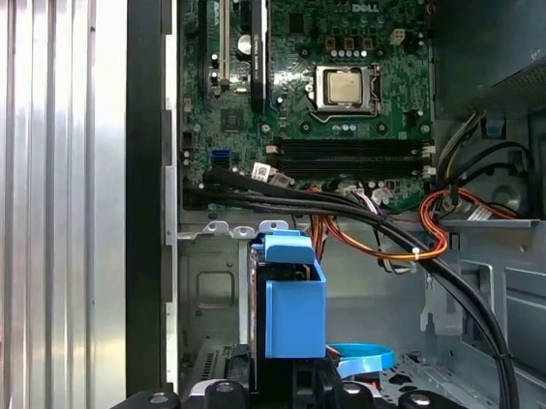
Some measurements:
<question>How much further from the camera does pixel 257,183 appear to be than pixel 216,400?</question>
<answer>19.6 cm</answer>
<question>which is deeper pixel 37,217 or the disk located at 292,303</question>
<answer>pixel 37,217</answer>
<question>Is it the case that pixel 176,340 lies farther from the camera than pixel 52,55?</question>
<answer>no</answer>
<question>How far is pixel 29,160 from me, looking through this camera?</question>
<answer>36.8 cm</answer>
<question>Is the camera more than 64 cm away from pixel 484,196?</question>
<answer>no</answer>
